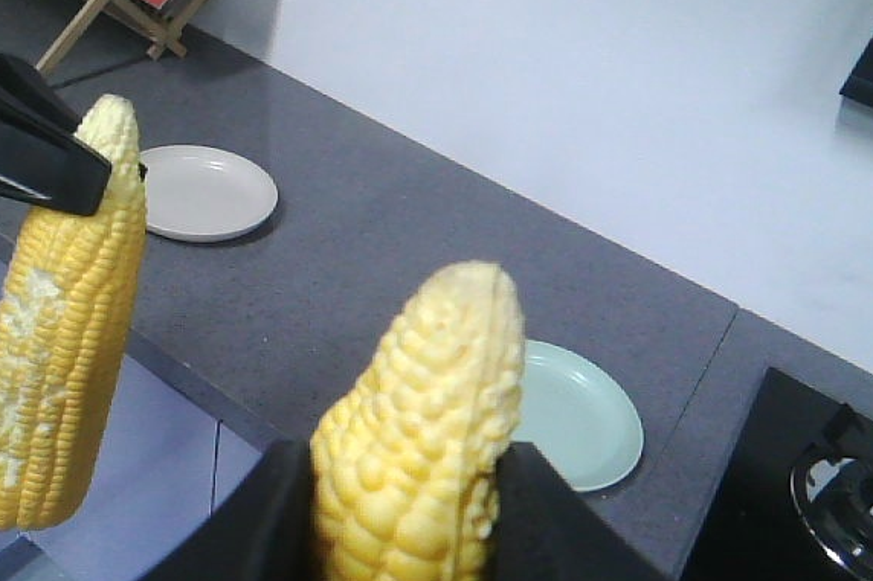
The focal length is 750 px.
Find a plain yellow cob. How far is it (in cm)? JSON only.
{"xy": [51, 362], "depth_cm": 28.9}
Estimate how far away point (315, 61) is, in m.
1.25
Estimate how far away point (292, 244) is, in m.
0.94
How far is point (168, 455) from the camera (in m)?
0.88
